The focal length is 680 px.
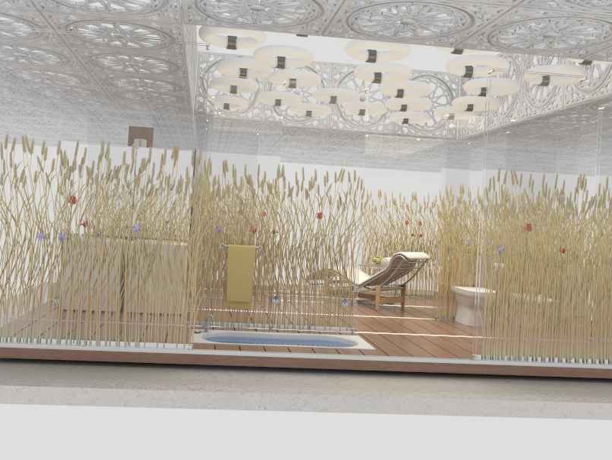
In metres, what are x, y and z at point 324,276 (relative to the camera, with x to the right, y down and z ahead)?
(0.19, 0.48, 7.16)

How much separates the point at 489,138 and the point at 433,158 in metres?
5.15

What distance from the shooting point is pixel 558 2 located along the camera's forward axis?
481 centimetres

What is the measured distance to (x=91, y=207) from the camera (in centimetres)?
557

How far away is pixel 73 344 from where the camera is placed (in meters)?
5.58

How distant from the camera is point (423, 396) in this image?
17.6ft

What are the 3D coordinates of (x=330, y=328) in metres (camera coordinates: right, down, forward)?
(0.26, 1.04, 7.18)

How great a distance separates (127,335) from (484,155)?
3.51 meters

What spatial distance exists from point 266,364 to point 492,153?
2.73m

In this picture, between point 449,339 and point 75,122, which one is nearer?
point 75,122

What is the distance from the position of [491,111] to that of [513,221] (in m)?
1.00

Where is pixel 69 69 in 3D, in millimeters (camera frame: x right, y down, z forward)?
(-1966, -1337, 5522)

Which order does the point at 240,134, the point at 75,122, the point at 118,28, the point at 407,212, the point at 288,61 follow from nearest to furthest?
the point at 75,122 < the point at 118,28 < the point at 240,134 < the point at 288,61 < the point at 407,212

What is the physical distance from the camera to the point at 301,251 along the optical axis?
7113 millimetres

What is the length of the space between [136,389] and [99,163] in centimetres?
188

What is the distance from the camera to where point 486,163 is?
6.08 meters

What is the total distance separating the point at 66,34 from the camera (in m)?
5.51

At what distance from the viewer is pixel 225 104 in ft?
22.8

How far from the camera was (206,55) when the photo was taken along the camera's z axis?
569 centimetres

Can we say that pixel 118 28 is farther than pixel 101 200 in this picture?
Yes

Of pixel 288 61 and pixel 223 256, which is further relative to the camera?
pixel 288 61

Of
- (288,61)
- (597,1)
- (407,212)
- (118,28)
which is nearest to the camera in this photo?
(597,1)

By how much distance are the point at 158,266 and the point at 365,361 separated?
1977mm
